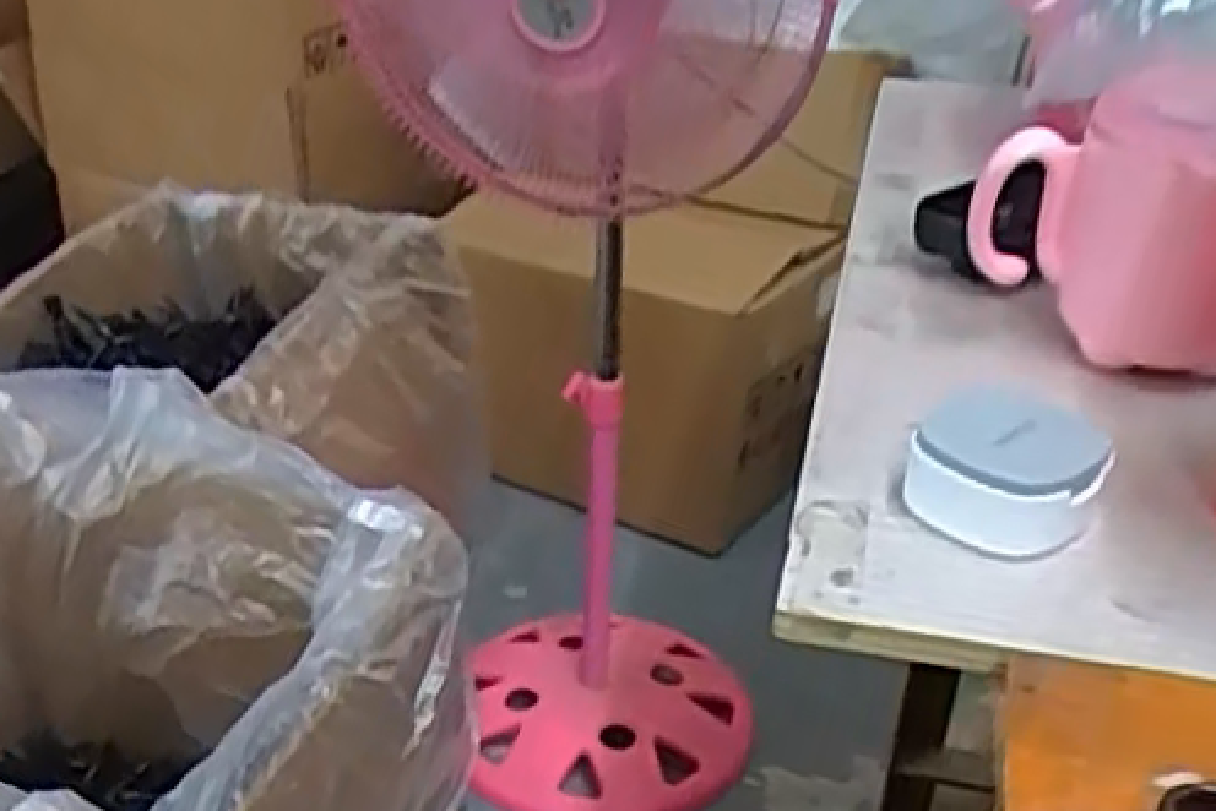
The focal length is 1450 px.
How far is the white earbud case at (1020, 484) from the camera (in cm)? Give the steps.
Edge pixels: (902, 467), (1113, 466)
Physical size ≈ 6.6 cm
Apparent size = √((1113 - 902)² + (467 - 466)²) = 211 px
Depth = focal length · physical size / apparent size = 1450 · 6.6 / 211 = 45.4 cm
